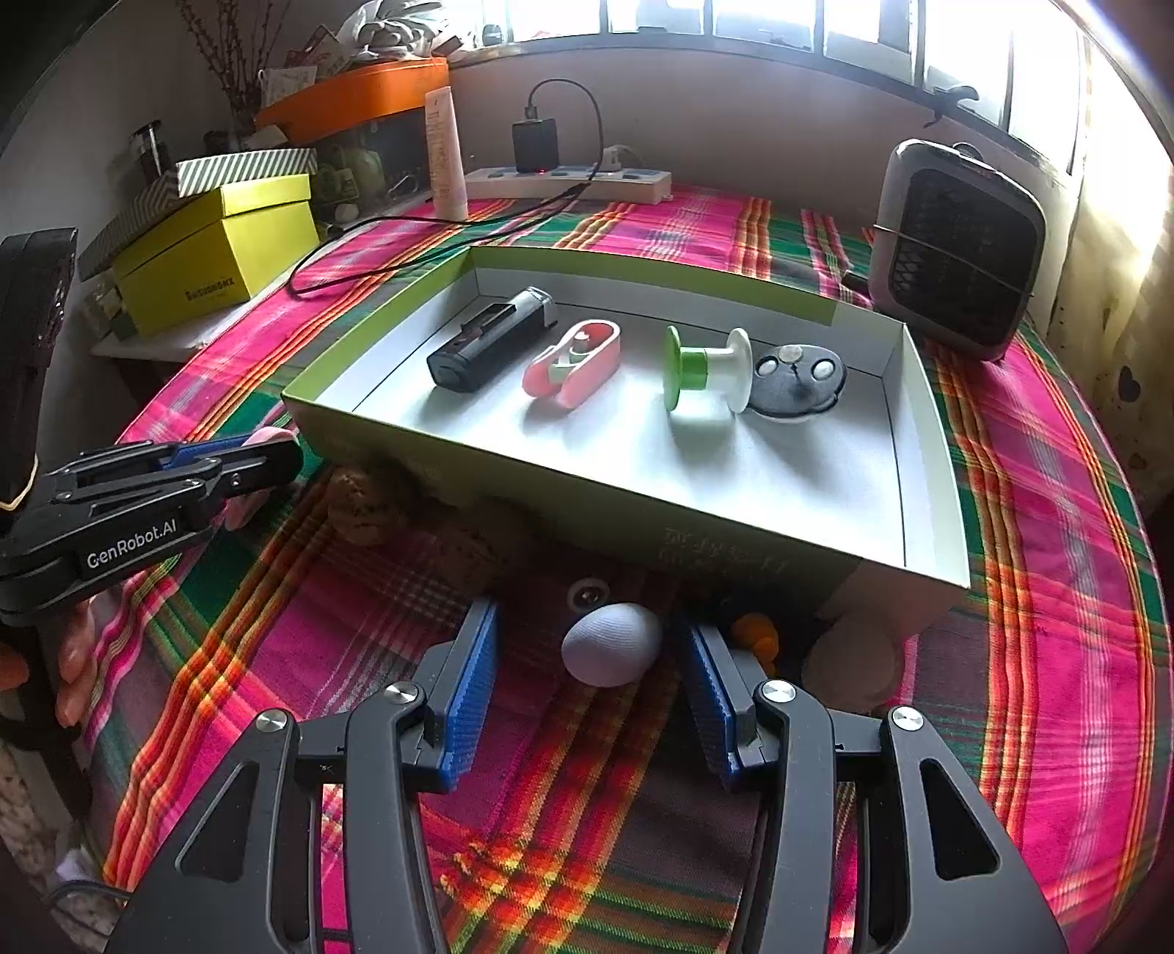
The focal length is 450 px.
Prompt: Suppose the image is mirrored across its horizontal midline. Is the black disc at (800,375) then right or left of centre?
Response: Right.

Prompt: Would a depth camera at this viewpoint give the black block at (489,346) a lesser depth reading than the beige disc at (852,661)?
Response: No.

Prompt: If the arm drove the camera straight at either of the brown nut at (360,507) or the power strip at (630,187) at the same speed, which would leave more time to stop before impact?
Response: The power strip.

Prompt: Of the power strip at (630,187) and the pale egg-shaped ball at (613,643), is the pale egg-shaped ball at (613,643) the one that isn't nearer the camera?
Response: No.

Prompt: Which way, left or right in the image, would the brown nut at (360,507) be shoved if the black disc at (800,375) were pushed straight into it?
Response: Left.

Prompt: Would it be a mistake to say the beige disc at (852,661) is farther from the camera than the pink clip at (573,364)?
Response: Yes.

